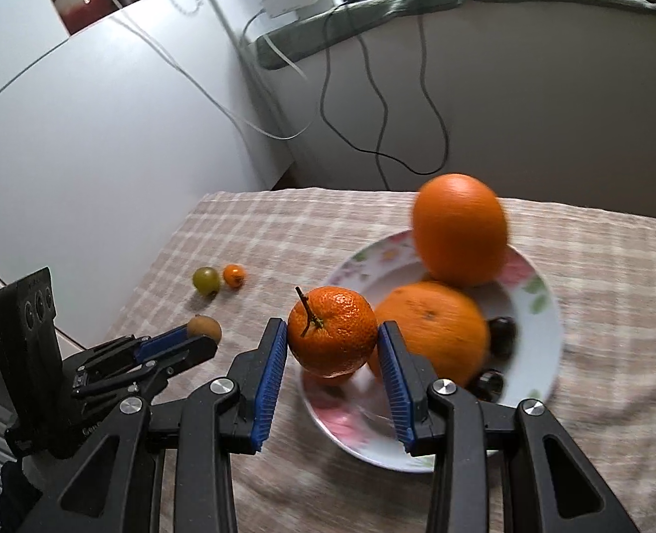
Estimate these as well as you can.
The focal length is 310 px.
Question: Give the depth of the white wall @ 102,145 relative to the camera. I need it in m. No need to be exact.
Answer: The depth is 0.36 m.

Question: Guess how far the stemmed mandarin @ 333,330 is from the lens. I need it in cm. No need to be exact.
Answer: Looks like 11 cm.

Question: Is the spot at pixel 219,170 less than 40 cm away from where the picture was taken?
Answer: no

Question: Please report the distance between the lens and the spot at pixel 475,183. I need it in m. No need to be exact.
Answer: Approximately 0.17 m.

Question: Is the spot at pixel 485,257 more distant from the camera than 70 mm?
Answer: yes

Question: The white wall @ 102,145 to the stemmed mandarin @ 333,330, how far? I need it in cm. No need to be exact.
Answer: The distance is about 48 cm.

